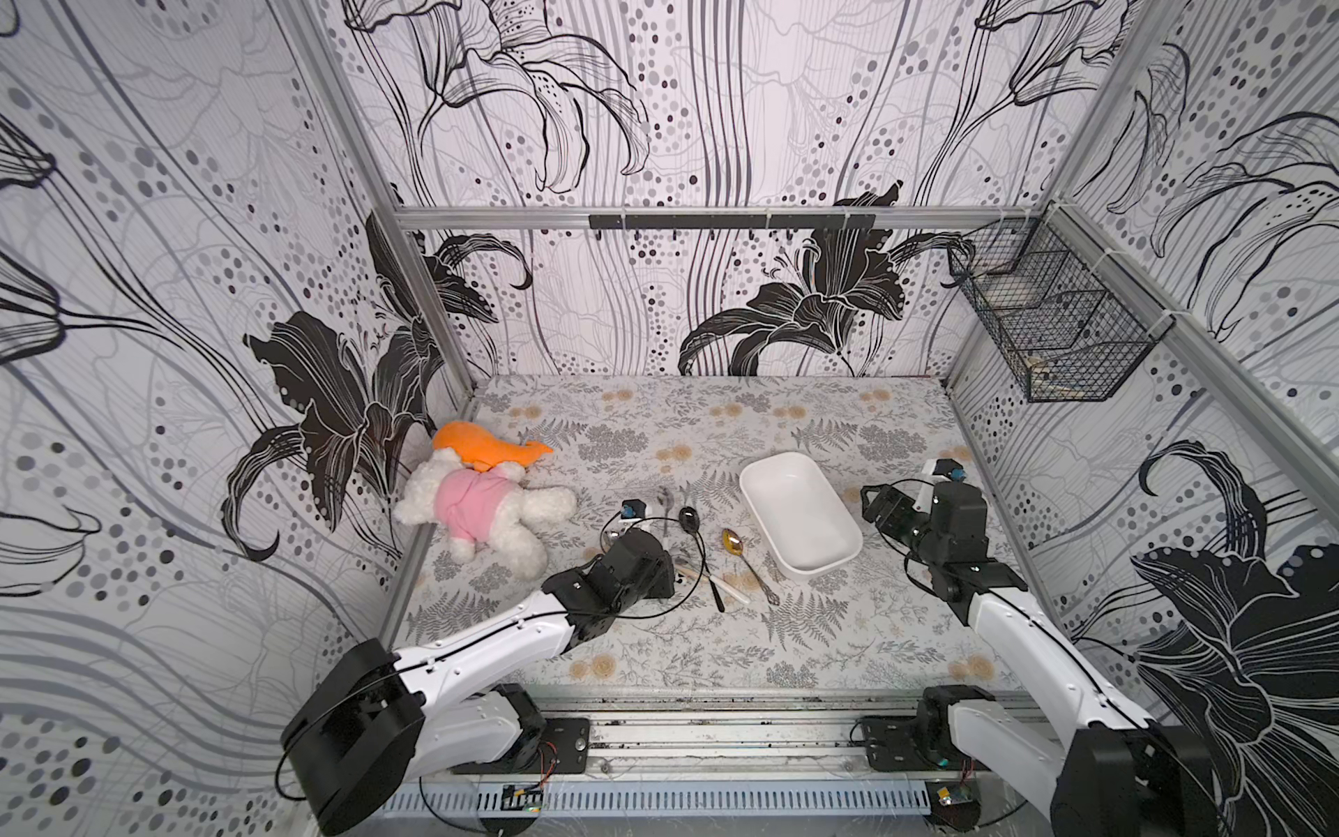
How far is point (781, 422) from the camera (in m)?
1.163
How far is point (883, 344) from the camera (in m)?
1.207
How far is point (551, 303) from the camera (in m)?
1.106
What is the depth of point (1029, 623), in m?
0.532
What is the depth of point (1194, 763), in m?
0.396
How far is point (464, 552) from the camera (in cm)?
91.4
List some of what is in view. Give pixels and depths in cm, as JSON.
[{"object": "white plush toy pink shirt", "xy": [472, 487], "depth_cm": 93.6}]
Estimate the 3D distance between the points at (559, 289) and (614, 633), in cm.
69.2
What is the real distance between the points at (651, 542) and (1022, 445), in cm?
82.3
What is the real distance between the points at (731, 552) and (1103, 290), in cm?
73.0
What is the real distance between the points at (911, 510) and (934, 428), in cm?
45.7
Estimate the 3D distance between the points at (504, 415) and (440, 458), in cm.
21.8
